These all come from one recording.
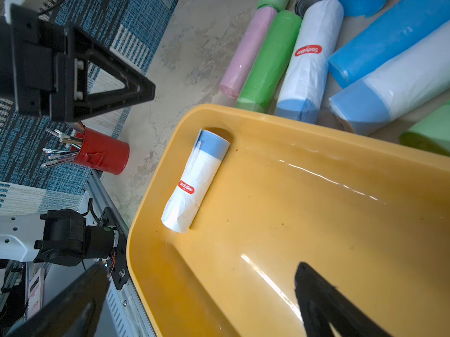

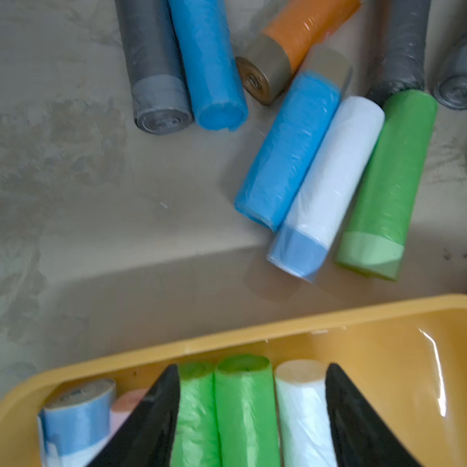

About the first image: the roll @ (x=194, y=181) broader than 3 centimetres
Yes.
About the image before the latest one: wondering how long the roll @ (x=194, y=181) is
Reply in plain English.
Along its longest axis, the roll @ (x=194, y=181) measures 14.7 centimetres.
